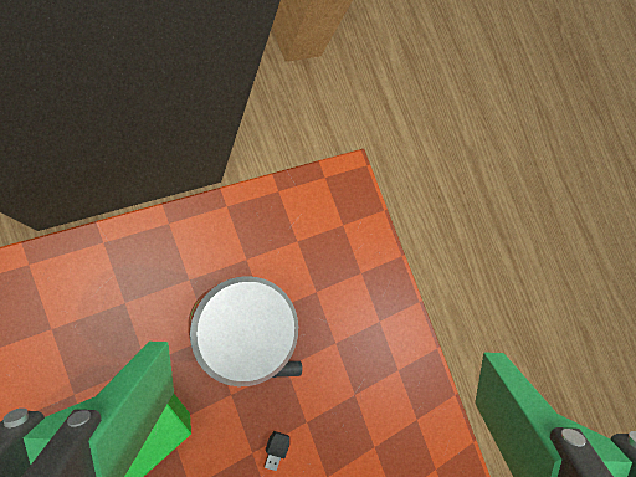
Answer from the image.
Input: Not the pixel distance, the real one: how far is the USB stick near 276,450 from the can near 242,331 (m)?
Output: about 0.16 m
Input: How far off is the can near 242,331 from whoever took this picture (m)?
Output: about 0.25 m
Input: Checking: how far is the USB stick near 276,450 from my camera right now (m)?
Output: about 0.34 m
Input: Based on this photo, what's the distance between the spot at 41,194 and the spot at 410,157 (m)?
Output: about 1.31 m
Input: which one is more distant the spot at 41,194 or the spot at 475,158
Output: the spot at 475,158
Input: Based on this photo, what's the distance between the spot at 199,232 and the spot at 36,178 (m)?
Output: about 0.64 m
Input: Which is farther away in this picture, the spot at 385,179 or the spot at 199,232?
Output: the spot at 385,179
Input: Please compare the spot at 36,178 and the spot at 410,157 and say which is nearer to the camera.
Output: the spot at 36,178
